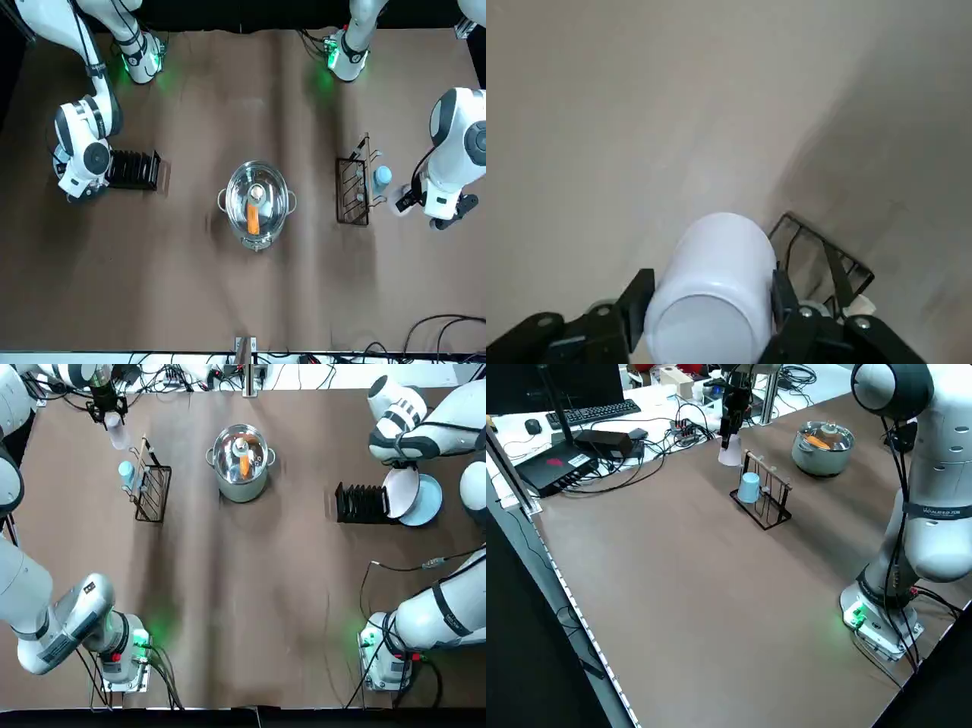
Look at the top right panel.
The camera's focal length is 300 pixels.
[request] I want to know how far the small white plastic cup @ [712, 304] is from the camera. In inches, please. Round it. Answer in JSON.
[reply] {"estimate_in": 5}
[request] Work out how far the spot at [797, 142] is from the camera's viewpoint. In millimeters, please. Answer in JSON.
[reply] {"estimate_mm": 366}
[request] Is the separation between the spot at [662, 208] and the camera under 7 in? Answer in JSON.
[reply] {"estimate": false}
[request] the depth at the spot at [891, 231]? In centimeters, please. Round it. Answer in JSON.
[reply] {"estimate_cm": 36}
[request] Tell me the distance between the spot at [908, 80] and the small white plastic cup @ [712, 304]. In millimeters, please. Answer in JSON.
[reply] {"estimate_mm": 346}
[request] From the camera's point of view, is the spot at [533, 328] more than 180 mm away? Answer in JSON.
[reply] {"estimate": false}
